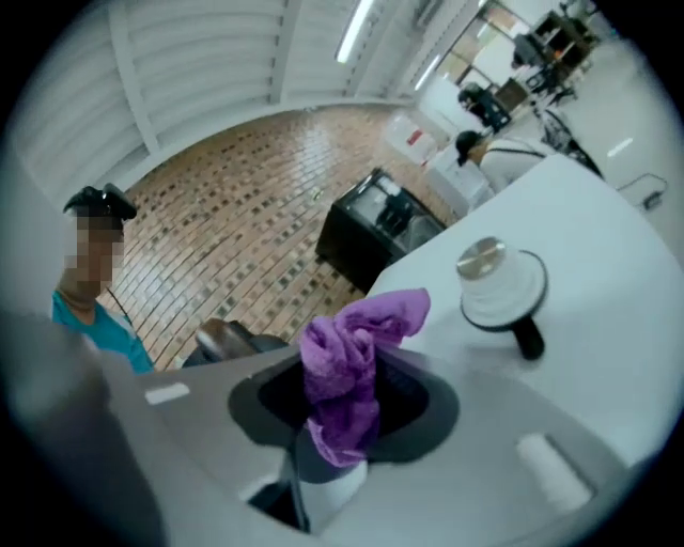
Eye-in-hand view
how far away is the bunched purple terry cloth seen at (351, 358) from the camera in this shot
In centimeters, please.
8.9
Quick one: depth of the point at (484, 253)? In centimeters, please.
10.7
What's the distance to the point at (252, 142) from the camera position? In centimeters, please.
101.3
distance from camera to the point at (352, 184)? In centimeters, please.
118.9
